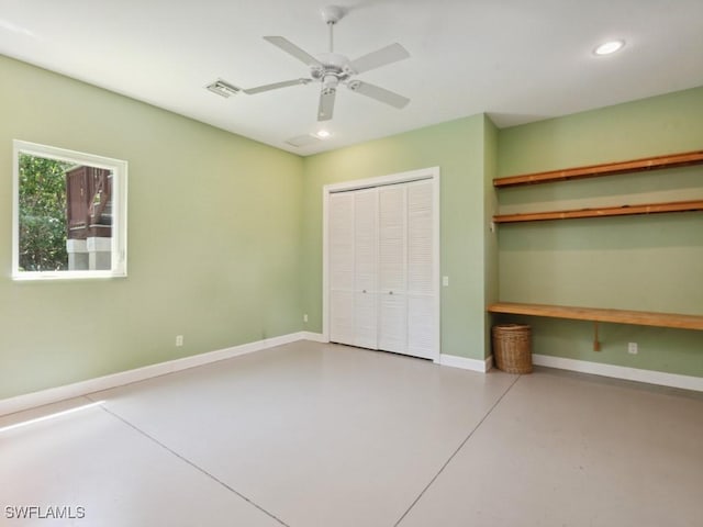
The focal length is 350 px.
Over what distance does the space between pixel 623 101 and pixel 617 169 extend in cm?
78

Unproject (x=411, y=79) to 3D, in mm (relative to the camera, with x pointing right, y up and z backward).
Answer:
(544, 1672, -3152)

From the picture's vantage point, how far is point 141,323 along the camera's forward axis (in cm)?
365

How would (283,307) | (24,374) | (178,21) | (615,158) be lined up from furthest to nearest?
(283,307) → (615,158) → (24,374) → (178,21)

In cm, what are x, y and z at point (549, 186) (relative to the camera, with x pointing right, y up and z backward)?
(235, 92, -411)

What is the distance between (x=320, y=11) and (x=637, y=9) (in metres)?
2.08

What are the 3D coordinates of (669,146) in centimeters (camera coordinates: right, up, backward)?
(318, 117, -346)

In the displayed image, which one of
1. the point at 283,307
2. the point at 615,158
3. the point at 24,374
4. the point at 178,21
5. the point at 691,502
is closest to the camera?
the point at 691,502

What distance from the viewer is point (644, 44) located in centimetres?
263

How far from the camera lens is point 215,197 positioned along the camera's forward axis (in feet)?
14.2

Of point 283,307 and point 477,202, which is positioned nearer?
point 477,202

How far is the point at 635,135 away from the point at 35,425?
19.8 ft

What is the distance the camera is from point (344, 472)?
6.77 feet

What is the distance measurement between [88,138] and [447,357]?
4.40 m

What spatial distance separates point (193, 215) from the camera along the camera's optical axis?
4113 millimetres

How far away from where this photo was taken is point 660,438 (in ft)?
8.05

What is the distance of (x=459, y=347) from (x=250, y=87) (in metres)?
3.58

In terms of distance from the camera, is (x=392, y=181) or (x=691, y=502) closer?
(x=691, y=502)

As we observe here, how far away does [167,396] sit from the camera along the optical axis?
319cm

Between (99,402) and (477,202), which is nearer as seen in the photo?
(99,402)

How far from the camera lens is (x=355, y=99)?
3.54m

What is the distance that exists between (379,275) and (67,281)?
338 centimetres

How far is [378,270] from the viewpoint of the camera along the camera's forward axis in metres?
4.79
